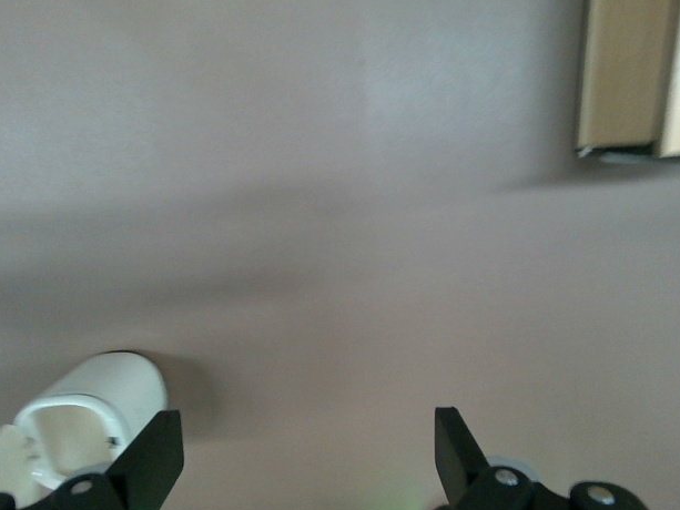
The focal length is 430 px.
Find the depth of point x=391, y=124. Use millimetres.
526 millimetres
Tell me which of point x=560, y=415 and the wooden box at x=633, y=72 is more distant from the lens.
point x=560, y=415
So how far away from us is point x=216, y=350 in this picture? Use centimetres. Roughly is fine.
61 centimetres
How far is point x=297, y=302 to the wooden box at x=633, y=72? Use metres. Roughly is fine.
0.46 metres
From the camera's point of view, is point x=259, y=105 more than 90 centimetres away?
nope
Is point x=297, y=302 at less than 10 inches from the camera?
nope
